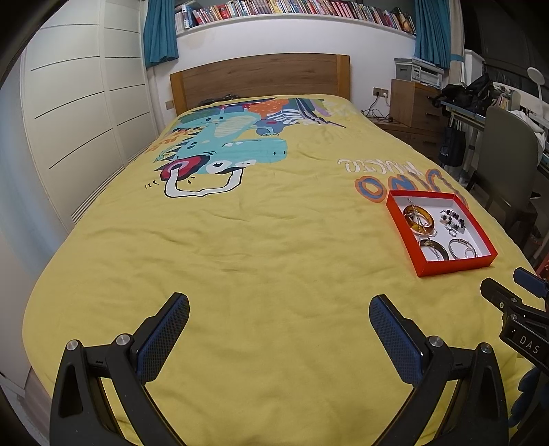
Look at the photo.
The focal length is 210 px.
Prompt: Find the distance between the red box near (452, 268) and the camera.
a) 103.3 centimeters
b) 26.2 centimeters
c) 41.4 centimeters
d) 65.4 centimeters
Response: b) 26.2 centimeters

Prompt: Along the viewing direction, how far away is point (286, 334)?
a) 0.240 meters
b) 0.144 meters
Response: a) 0.240 meters

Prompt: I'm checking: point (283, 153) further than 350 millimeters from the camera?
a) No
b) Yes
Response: b) Yes

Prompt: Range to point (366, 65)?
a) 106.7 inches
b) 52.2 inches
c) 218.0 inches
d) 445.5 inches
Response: b) 52.2 inches

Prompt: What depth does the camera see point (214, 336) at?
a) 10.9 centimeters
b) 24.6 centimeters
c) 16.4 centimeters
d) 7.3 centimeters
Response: b) 24.6 centimeters

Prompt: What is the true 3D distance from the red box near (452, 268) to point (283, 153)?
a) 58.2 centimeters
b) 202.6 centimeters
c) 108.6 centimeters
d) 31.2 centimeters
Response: a) 58.2 centimeters

